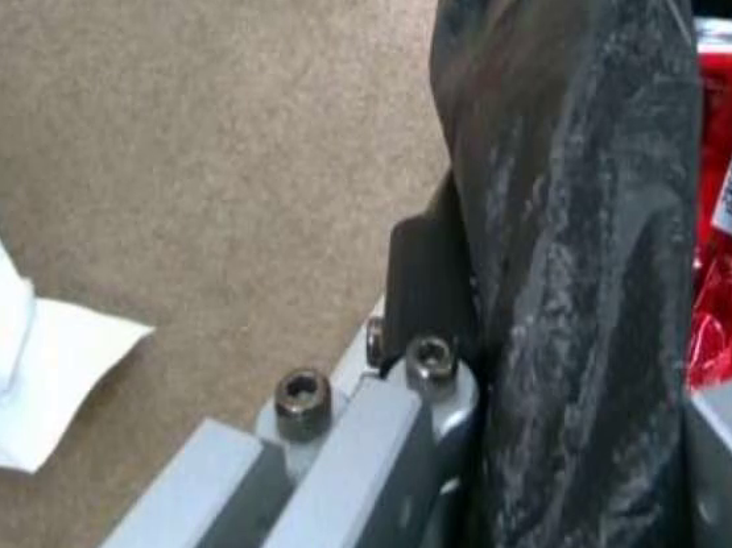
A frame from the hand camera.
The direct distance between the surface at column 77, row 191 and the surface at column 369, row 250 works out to one hundred ninety-three millimetres.
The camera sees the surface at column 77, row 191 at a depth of four hundred twenty-two millimetres.
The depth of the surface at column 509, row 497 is seventy-eight millimetres.
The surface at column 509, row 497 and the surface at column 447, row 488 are twelve millimetres apart.
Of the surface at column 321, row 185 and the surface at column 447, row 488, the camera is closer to the surface at column 447, row 488.
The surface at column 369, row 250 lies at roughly four hundred seventy-seven millimetres from the camera.
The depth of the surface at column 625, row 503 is seventy-four millimetres.
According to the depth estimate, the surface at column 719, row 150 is one hundred thirty millimetres from the camera.
